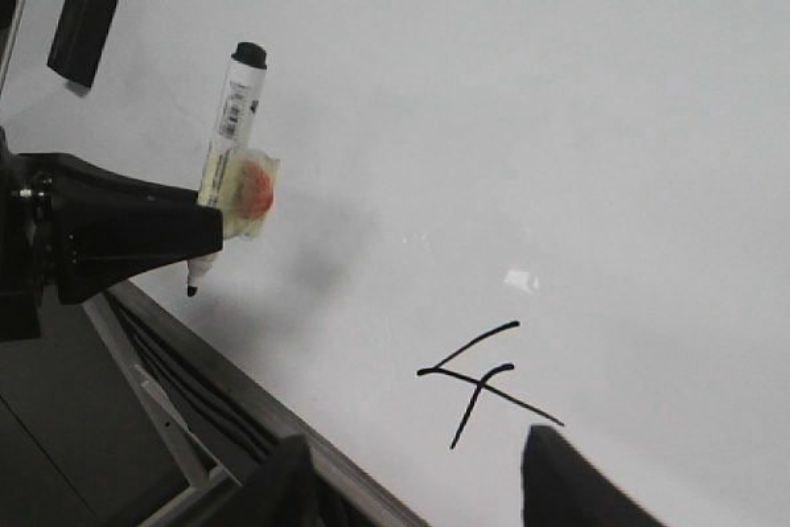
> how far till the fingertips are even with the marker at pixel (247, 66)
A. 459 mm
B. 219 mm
B.
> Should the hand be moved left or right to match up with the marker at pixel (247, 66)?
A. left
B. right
A.
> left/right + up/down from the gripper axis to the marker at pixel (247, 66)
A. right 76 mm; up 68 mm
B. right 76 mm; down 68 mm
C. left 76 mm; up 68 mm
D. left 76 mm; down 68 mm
C.
